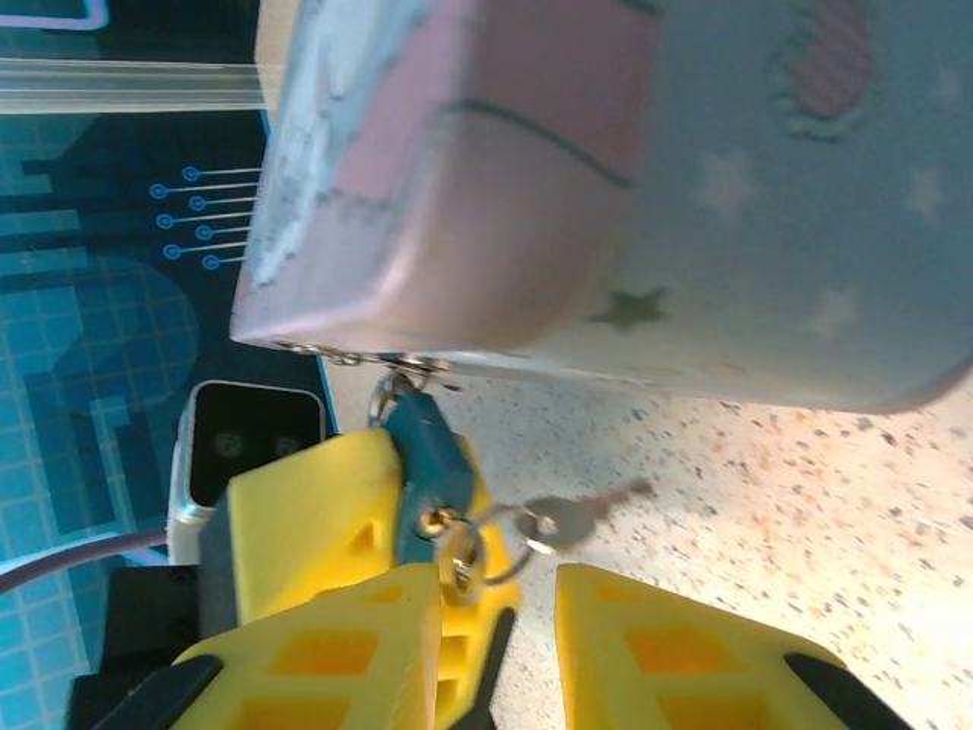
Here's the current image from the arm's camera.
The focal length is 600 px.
Question for the scene: gripper goes 1 inch ahead in its facing direction — is the key near (558, 533) still beyond it? Reply YES or NO.
NO.
Does the key near (558, 533) appear on the left or right relative to the tool tip?
Right.
